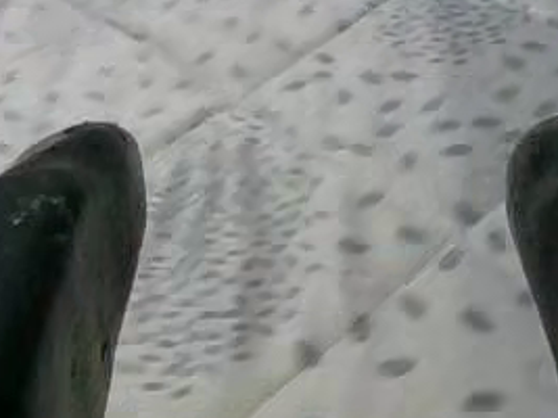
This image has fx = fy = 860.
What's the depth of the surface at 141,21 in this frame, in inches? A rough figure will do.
14 inches
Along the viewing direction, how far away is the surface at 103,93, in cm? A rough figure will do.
32 centimeters
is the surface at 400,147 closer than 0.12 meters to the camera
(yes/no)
no
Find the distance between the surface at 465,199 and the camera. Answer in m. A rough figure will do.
0.24 meters
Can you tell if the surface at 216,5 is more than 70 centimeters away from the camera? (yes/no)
no
